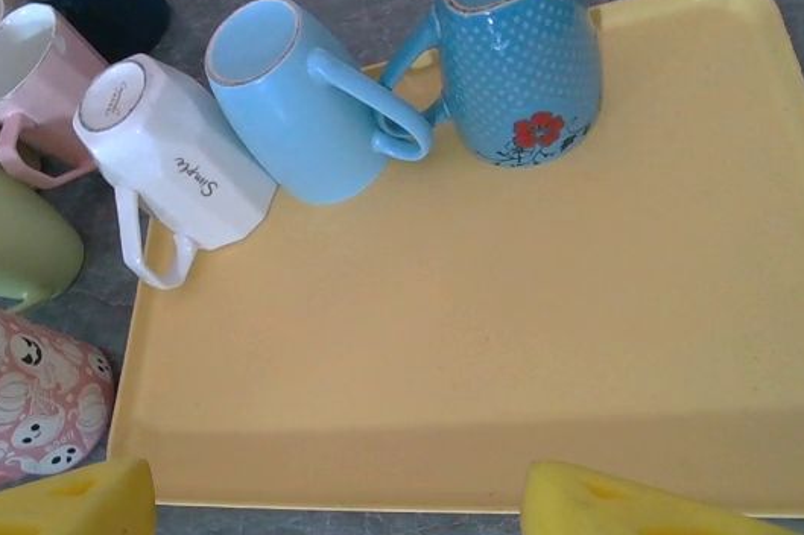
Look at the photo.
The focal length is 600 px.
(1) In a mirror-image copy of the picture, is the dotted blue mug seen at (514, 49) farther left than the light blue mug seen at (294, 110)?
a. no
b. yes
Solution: b
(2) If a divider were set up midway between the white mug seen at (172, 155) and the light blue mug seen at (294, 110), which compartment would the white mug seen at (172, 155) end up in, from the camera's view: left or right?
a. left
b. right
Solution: a
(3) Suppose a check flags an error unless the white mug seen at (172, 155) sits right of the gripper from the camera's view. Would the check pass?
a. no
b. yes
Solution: a
